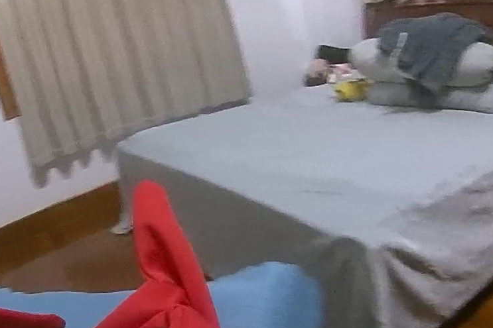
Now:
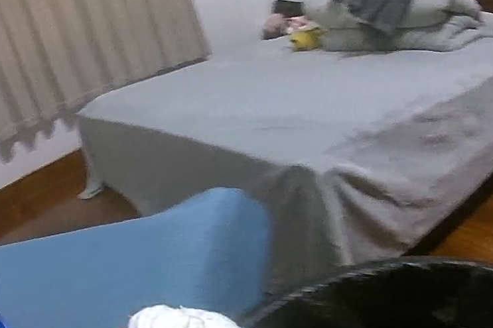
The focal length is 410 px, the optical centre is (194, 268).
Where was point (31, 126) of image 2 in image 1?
[68, 154]
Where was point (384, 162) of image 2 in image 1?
[431, 236]
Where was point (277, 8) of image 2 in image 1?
[320, 53]
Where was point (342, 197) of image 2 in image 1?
[389, 272]
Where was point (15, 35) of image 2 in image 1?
[59, 60]
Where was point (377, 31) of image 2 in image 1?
[423, 88]
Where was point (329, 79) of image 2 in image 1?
[377, 139]
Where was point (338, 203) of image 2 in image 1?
[385, 279]
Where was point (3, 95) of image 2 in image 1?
[43, 119]
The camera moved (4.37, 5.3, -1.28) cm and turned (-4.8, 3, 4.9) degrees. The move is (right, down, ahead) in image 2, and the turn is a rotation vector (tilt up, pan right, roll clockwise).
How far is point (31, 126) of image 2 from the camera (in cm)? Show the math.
Match in image 1: (68, 154)
Lens distortion: too large to triangulate
Depth ≈ 230.6 cm
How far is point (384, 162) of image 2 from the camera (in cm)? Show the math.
Match in image 1: (431, 236)
Lens distortion: too large to triangulate
Depth ≈ 77.5 cm
